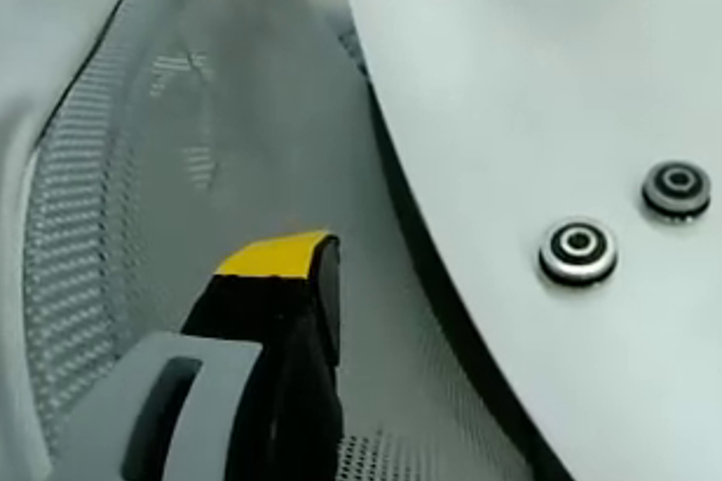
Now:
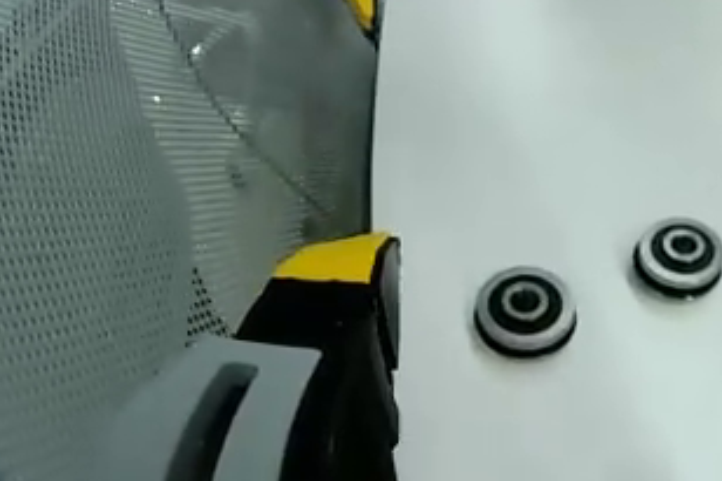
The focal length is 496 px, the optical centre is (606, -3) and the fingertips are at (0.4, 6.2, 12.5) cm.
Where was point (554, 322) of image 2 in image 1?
[602, 255]
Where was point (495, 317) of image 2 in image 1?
[558, 256]
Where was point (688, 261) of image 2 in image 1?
[684, 190]
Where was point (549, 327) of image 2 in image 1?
[599, 259]
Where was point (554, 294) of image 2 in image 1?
[598, 234]
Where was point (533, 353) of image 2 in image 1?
[588, 281]
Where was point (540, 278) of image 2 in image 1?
[585, 223]
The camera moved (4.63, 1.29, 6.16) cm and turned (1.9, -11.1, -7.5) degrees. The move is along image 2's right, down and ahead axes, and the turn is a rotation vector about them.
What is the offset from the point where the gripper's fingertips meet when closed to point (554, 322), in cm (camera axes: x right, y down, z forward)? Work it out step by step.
Match in image 1: (602, 255)
Lens distortion: large, but it mostly cancels out here
Without the rotation = (602, 255) rotated by (-1.9, 11.1, 7.5) degrees = (664, 283)
Disparity in x = 664 - 554 = 110 px
Pixels from centre = 664 - 606 = 58 px
Depth = (focal length * move right - pixels from centre * move ahead) / disparity = (496 * 4.63 - 58 * 6.16) / 110 = (2296.48 - 357.28) / 110 = 1939.2 / 110 = 17.6 cm
Right of the camera: about -2.2 cm
Down from the camera: about 13.7 cm
Offset = (right, down, depth) - fingertips = (-2.2, 13.7, 17.6) - (0.4, 6.2, 12.5) = (-2.6, 7.5, 5.1) cm
Would closing now pinch that exact spot? no
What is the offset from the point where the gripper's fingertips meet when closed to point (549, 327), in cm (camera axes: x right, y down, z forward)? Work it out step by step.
Match in image 1: (599, 259)
Lens distortion: large, but it mostly cancels out here
Without the rotation = (599, 259) rotated by (-1.9, 11.1, 7.5) degrees = (660, 286)
Disparity in x = 660 - 549 = 111 px
Pixels from centre = 660 - 606 = 54 px
Depth = (focal length * move right - pixels from centre * move ahead) / disparity = (496 * 4.63 - 54 * 6.16) / 111 = (2296.48 - 332.64) / 111 = 1963.84 / 111 = 17.7 cm
Right of the camera: about -2.4 cm
Down from the camera: about 14.1 cm
Offset = (right, down, depth) - fingertips = (-2.4, 14.1, 17.7) - (0.4, 6.2, 12.5) = (-2.8, 7.9, 5.2) cm
Would closing now pinch that exact spot? no
